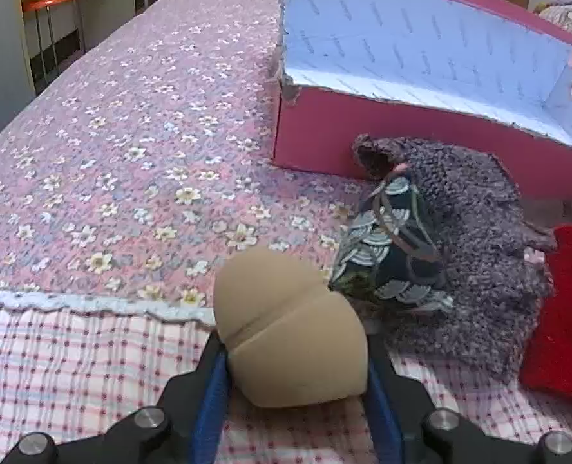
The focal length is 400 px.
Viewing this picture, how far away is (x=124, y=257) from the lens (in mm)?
150

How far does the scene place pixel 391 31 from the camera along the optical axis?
0.955 ft

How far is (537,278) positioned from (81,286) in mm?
175

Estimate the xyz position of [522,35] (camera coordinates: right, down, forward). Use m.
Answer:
(0.209, -0.177, 0.274)

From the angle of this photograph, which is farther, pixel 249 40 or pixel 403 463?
pixel 249 40

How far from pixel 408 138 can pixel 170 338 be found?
0.135m

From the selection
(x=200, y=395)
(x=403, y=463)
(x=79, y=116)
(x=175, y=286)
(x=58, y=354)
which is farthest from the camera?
(x=79, y=116)

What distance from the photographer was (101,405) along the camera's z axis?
10.6 centimetres

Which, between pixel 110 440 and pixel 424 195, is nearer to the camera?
pixel 110 440

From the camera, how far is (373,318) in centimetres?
13.6

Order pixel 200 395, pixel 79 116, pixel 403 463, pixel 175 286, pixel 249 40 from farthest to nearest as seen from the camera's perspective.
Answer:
pixel 249 40
pixel 79 116
pixel 175 286
pixel 200 395
pixel 403 463

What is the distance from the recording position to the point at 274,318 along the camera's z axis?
10.5cm

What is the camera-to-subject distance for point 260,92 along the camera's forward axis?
0.823ft

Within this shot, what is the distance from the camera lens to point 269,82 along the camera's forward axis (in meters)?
0.262

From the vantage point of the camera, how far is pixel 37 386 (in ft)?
0.358

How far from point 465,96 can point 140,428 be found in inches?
13.01

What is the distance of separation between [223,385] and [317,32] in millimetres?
282

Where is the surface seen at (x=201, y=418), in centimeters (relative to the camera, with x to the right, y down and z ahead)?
(-2.0, 4.3, 8.3)

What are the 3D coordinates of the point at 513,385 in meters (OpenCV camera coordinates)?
(0.089, 0.059, 0.128)

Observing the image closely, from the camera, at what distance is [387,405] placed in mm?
87

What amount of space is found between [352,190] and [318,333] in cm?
10.5

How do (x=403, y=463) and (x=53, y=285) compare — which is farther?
(x=53, y=285)

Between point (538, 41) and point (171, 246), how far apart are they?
1.144 feet
